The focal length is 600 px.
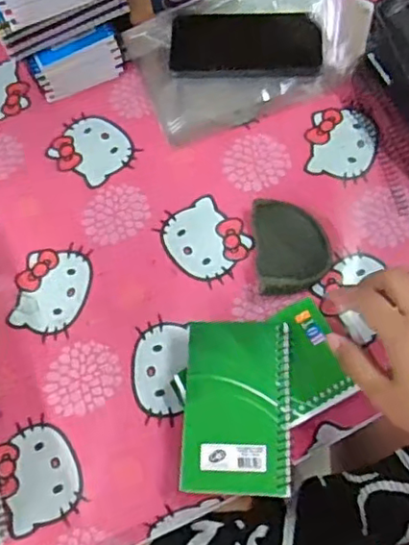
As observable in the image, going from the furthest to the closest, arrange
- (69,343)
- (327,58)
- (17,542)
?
(327,58) → (69,343) → (17,542)

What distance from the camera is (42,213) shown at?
0.603 metres

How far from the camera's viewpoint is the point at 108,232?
1.937 feet

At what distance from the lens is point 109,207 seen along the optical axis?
0.599 meters

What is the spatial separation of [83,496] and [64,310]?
15.9 cm

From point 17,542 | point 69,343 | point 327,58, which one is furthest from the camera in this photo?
point 327,58

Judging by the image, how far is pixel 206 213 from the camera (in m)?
0.584

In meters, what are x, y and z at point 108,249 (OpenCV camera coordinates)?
(-0.093, -0.023, 0.584)

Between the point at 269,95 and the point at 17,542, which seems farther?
the point at 269,95

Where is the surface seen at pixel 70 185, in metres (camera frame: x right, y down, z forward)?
(-0.136, -0.088, 0.609)

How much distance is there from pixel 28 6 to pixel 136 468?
0.413m

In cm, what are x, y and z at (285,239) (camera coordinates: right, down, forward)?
(7.4, -3.0, 54.4)

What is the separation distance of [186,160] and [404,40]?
23.6 cm

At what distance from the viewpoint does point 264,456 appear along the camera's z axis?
476mm

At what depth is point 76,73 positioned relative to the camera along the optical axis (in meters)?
0.625

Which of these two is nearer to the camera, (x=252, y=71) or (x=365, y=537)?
(x=365, y=537)

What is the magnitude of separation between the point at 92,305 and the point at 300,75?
323mm

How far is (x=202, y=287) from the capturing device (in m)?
0.563

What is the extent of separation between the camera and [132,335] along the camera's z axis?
551 millimetres

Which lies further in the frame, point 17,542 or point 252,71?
point 252,71

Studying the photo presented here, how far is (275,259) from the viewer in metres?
0.543

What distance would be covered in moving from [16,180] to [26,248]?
3.00 inches

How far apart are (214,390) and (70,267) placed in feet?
0.621
